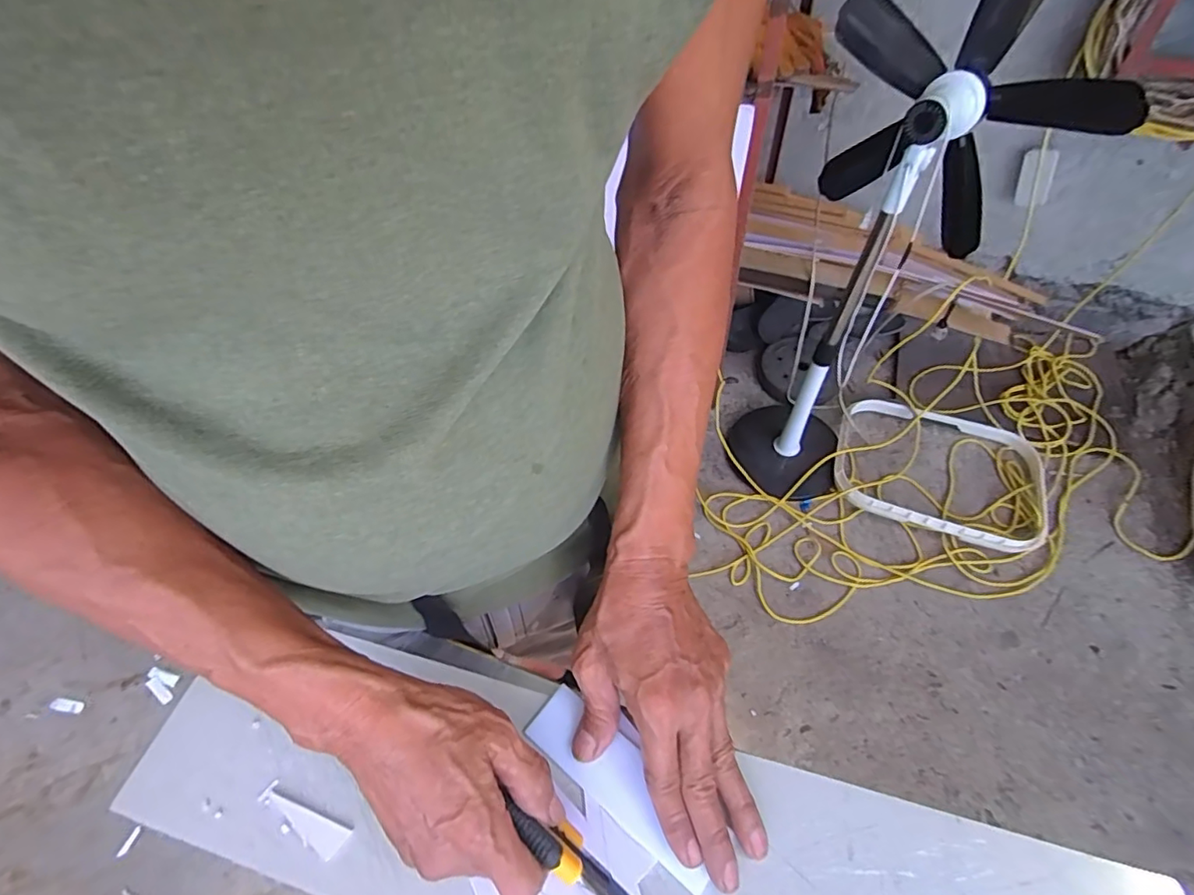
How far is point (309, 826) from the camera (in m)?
0.338
